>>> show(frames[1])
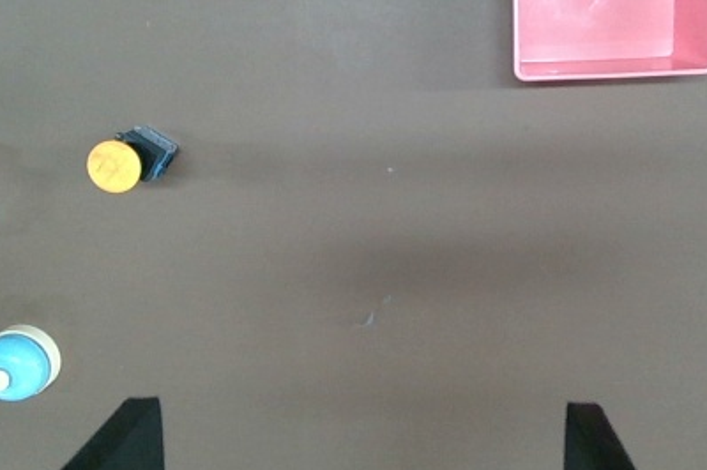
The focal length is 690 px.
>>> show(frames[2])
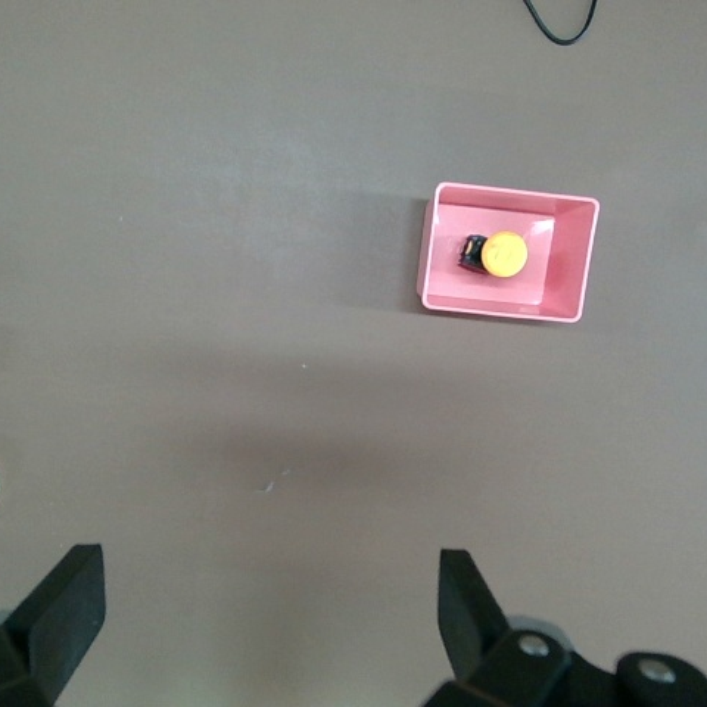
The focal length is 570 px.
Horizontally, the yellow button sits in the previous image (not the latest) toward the left.
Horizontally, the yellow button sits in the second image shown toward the right.
